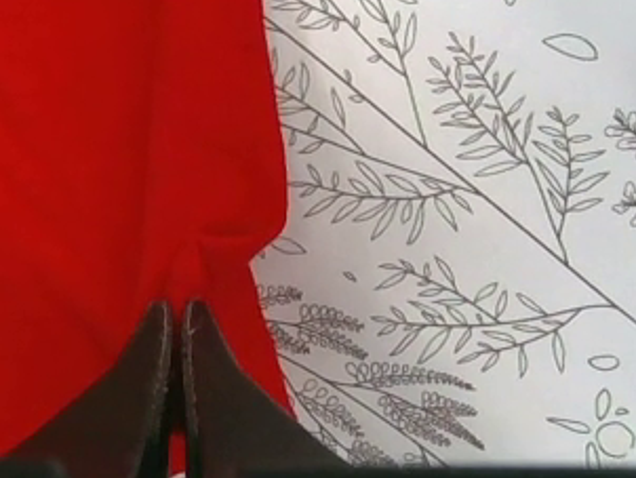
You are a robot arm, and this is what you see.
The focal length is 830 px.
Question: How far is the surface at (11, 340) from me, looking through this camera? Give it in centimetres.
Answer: 19.6 centimetres

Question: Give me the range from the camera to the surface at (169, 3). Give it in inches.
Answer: 7.2 inches

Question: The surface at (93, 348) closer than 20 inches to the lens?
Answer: yes

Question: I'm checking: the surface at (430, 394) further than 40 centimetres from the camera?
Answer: no

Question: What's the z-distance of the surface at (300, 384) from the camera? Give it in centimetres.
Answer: 19.7 centimetres

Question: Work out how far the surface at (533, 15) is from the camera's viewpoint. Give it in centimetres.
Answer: 18.8 centimetres

